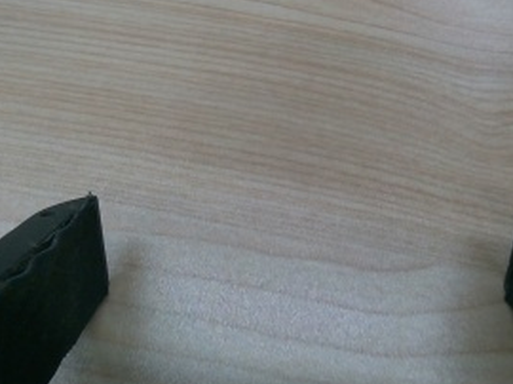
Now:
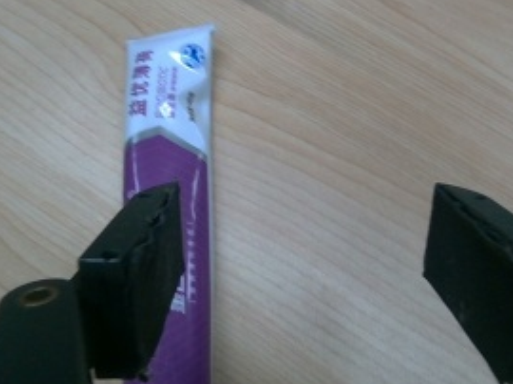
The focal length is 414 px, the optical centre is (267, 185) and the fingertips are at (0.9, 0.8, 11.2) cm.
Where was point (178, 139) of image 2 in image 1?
out of view
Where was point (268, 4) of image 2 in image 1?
out of view
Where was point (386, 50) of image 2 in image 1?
[32, 20]
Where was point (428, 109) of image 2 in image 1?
[108, 80]
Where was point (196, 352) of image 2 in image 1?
out of view
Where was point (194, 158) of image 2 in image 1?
out of view
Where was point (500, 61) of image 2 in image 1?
out of view
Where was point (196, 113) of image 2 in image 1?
out of view
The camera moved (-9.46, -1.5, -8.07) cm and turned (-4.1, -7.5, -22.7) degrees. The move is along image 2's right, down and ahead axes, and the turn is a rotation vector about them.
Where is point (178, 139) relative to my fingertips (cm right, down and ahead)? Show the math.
Match in image 1: out of view, so can't triangulate
Depth by eye: about 17.4 cm
Right of the camera = (x - centre x) * depth / focal length = (178 - 267) * 17.4 / 414 = -3.7 cm
Down from the camera = (y - centre y) * depth / focal length = (139 - 185) * 17.4 / 414 = -1.9 cm
Offset = (right, down, depth) - fingertips = (-3.7, -1.9, 17.4) - (0.9, 0.8, 11.2) = (-4.6, -2.7, 6.2) cm
Would the fingertips close on that exact spot? no
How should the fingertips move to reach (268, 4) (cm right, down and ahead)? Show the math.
Match in image 1: out of view, so can't triangulate
Depth by eye: about 22.8 cm
Right of the camera = (x - centre x) * depth / focal length = (268 - 267) * 22.8 / 414 = 0.1 cm
Down from the camera = (y - centre y) * depth / focal length = (4 - 185) * 22.8 / 414 = -10.0 cm
Offset = (right, down, depth) - fingertips = (0.1, -10.0, 22.8) - (0.9, 0.8, 11.2) = (-0.8, -10.8, 11.6) cm
Would the fingertips close on that exact spot? no
